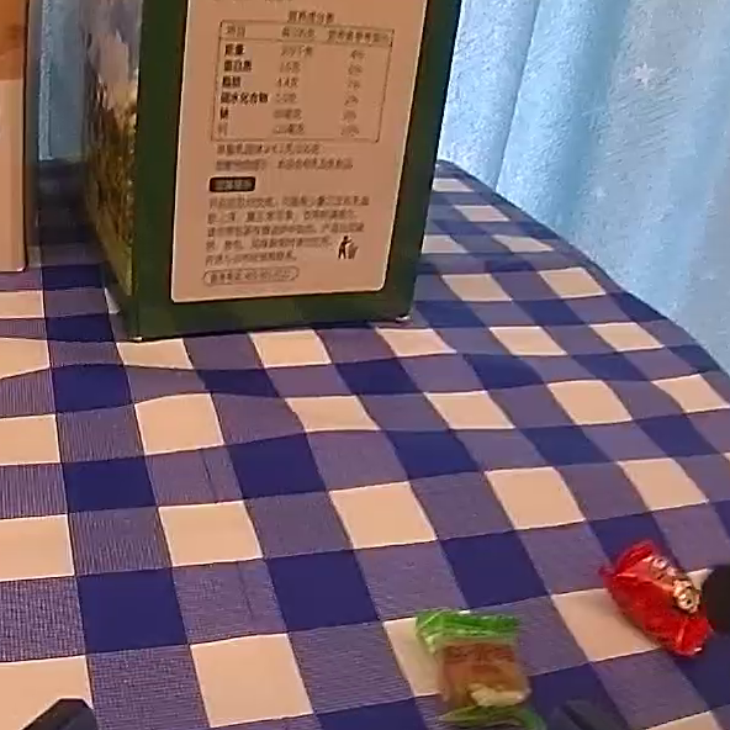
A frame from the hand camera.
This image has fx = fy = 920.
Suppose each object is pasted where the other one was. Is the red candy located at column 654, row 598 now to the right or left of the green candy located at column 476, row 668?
left
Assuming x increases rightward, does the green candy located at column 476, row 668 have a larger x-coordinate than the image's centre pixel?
yes
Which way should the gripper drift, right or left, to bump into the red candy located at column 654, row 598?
right
